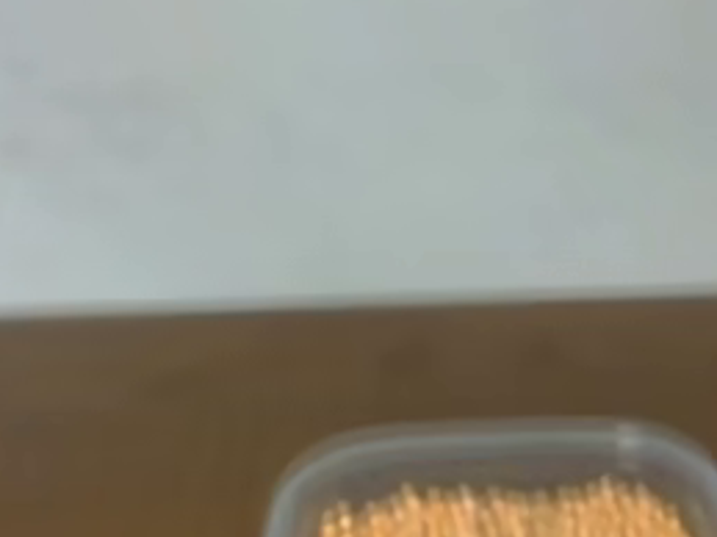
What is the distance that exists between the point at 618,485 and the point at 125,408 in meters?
0.299

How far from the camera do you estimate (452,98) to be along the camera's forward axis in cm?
58.3

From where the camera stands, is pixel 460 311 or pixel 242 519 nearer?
pixel 242 519

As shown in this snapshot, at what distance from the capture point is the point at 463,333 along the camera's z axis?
58.3cm

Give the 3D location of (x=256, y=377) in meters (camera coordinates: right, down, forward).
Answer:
(-0.058, 0.065, 0.547)

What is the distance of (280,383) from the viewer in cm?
53.7

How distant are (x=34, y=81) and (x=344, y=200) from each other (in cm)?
19.5

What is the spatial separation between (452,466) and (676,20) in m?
0.365

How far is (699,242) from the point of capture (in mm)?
611

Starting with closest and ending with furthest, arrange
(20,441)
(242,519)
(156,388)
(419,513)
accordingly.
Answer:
(419,513) → (242,519) → (20,441) → (156,388)

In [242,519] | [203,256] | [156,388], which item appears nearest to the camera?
[242,519]

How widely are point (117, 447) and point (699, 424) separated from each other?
306mm

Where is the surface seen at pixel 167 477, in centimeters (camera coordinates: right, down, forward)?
(-9.2, 10.4, 45.7)

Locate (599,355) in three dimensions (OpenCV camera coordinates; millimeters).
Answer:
(149, 54, 541)

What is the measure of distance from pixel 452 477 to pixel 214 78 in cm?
34.0

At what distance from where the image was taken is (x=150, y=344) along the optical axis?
1.959 feet

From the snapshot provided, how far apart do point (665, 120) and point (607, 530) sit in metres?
0.353

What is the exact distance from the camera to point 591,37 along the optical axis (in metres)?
0.566

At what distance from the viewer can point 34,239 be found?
24.72 inches

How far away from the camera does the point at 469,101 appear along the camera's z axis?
58.3cm

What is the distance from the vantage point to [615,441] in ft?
1.075

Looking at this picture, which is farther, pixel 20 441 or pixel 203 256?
pixel 203 256

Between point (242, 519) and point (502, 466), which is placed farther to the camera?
point (242, 519)
